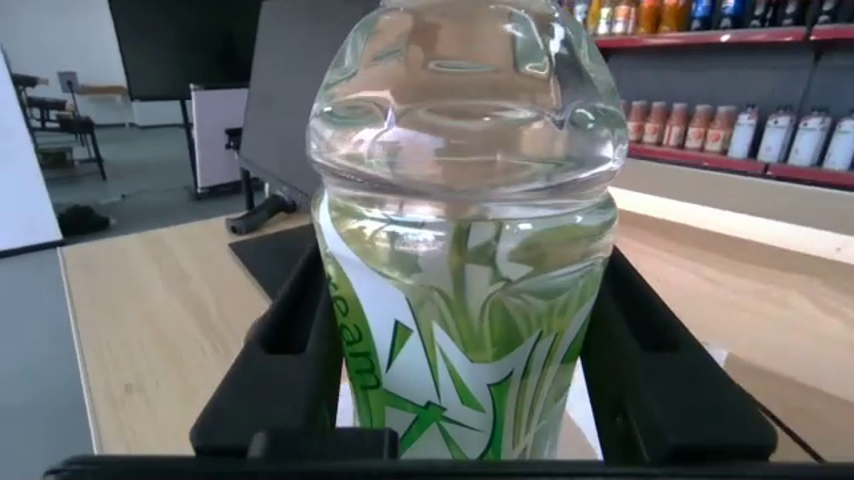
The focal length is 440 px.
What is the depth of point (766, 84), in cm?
151.9
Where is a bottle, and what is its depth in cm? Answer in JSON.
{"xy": [749, 115], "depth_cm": 145.6}
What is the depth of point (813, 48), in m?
1.41
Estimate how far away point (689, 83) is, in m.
1.68
